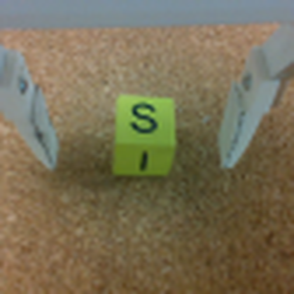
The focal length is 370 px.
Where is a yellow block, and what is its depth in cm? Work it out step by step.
Location: (145, 134)
Opposite edges: (143, 96), (143, 173)
Size in pixels = 173 - 96 = 77 px
Real size ≈ 4.5 cm
Depth = focal length * real size / size in pixels = 370 * 4.5 / 77 = 21.6 cm
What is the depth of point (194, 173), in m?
0.233
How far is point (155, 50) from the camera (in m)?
0.286
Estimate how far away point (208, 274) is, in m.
0.201
